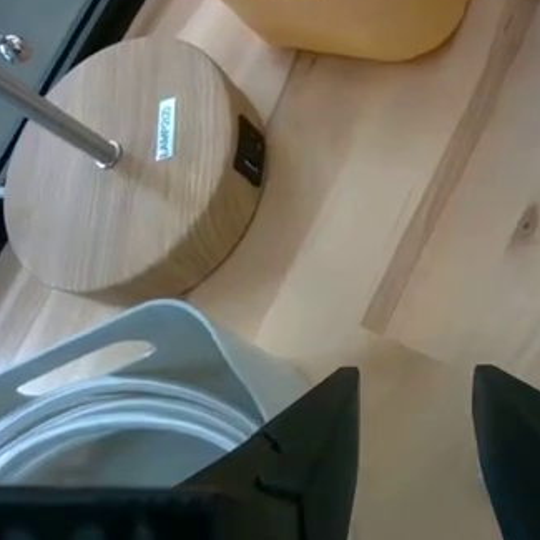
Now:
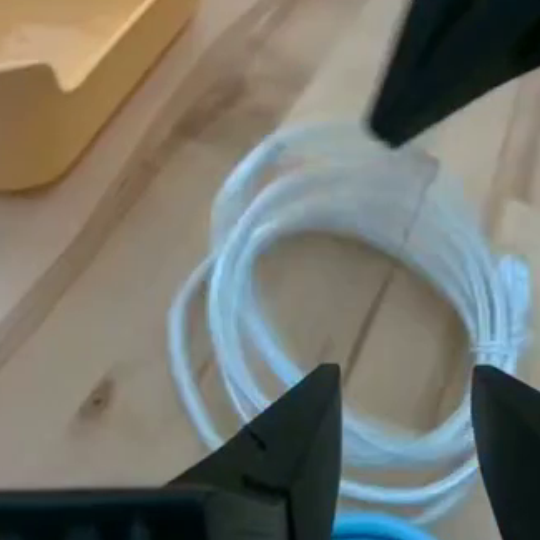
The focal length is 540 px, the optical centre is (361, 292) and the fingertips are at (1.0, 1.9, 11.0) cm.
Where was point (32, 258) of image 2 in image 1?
[447, 112]
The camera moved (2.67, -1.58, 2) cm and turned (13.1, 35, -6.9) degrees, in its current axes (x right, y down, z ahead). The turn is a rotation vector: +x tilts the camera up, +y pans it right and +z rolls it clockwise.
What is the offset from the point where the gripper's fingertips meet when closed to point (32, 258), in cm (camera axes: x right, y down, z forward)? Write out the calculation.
Match in image 1: (447, 112)
Lens distortion: small
With the camera's turn undone = (447, 112) rotated by (-13.1, -35, 6.9) degrees = (117, 226)
Shift in x = 117 - 32 = 85 px
Pixels from centre = 117 - 361 = -244 px
Depth = (focal length × move right - pixels from centre × move ahead) / shift = (540 × 2.67 - (-244) × 2) / 85 = (1441.8 - (-488)) / 85 = 1929.8 / 85 = 22.7 cm
Right of the camera ≈ -14.0 cm
Down from the camera ≈ -1.5 cm
From the fingertips = (right, down, depth) - fingertips = (-14.0, -1.5, 22.7) - (1.0, 1.9, 11.0) = (-15.0, -3.4, 11.7) cm
Would closing now pinch that exact spot? no
